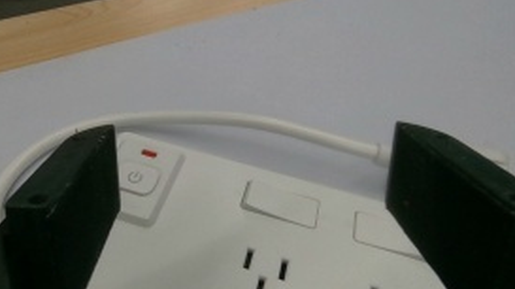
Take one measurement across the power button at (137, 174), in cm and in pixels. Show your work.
True size ≈ 1.3 cm
Edges: (132, 193), (141, 164)
Size in pixels = √((141 - 132)² + (193 - 164)²) = 30 px
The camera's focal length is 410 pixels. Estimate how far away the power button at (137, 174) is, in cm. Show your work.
Depth = focal length × true size / size in pixels = 410 × 1.3 / 30 = 17.8 cm
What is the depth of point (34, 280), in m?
0.07
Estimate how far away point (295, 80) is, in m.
0.26
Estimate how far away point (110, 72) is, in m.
0.25
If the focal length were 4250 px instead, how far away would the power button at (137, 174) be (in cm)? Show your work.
Depth = focal length × true size / size in pixels = 4250 × 1.3 / 30 = 184.2 cm
